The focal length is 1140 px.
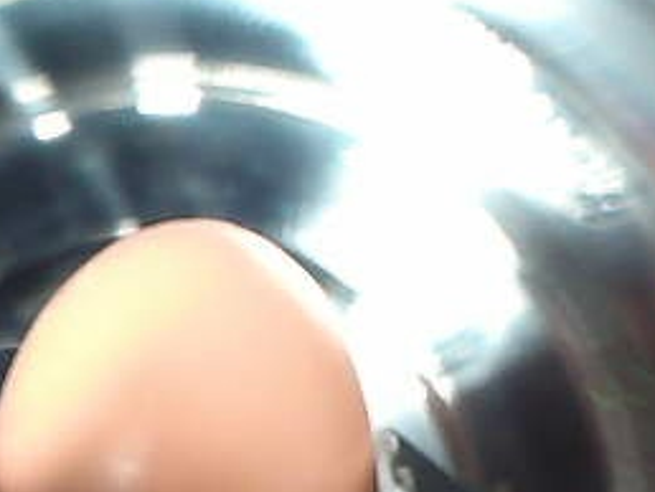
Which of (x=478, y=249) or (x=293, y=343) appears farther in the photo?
(x=478, y=249)

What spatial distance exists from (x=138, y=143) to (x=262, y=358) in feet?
0.446

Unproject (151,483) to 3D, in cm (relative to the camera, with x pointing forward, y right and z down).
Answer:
(10.5, -1.6, 2.2)

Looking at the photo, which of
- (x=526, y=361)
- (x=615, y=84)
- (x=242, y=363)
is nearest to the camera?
(x=242, y=363)

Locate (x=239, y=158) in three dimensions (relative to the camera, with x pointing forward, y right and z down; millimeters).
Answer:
(245, -19, -19)

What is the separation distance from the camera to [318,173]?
0.803 ft

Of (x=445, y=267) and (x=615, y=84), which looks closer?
(x=615, y=84)

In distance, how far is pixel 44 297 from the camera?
248 mm

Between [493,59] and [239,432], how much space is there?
0.362 feet

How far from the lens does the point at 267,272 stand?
12.3 centimetres

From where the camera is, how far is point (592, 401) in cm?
22.2

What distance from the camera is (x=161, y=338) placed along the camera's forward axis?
11.2 cm

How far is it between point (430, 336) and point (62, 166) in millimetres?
87

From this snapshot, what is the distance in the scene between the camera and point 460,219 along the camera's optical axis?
23.7 cm

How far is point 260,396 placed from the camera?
11.1 centimetres

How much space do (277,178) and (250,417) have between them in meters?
0.140

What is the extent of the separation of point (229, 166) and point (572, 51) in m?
0.086

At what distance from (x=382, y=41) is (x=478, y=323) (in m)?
0.064

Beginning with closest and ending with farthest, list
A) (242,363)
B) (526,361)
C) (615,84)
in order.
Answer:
(242,363) < (615,84) < (526,361)

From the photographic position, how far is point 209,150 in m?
0.244

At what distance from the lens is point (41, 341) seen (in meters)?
0.117

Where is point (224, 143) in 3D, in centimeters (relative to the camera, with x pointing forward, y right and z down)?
(24.3, -2.2, -2.2)
